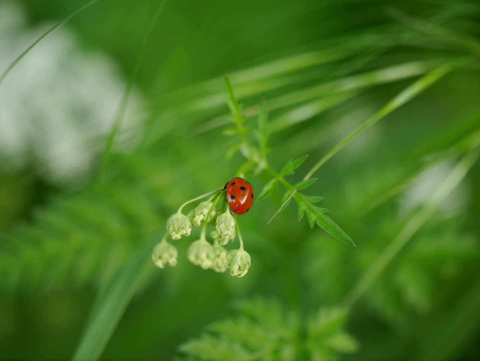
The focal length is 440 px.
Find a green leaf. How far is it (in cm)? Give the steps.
Location: (319, 218)
Edges: (294, 196), (354, 245)
Apparent size = √((354 - 294)² + (245 - 196)²) = 77 px
Actual size ≈ 1.4 cm
Distance from the camera = focal length · actual size / apparent size = 440 · 1.4 / 77 = 8.0 cm
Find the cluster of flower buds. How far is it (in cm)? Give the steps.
Location: (202, 245)
Edges: (167, 230), (249, 255)
Apparent size = √((249 - 167)² + (255 - 230)²) = 86 px
Actual size ≈ 1.7 cm
Distance from the camera = focal length · actual size / apparent size = 440 · 1.7 / 86 = 8.7 cm
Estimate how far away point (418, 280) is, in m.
0.143
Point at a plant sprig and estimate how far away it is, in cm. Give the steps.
Location: (277, 178)
Edges: (224, 80), (350, 244)
Apparent size = √((350 - 224)² + (244 - 80)²) = 207 px
Actual size ≈ 4.1 cm
Distance from the camera = focal length · actual size / apparent size = 440 · 4.1 / 207 = 8.7 cm
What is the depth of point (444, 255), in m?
0.142
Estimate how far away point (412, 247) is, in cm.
14.8
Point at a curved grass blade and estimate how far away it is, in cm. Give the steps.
Location: (393, 107)
Edges: (303, 177), (463, 58)
Apparent size = √((463 - 303)² + (177 - 58)²) = 199 px
Actual size ≈ 4.9 cm
Distance from the camera = focal length · actual size / apparent size = 440 · 4.9 / 199 = 10.8 cm
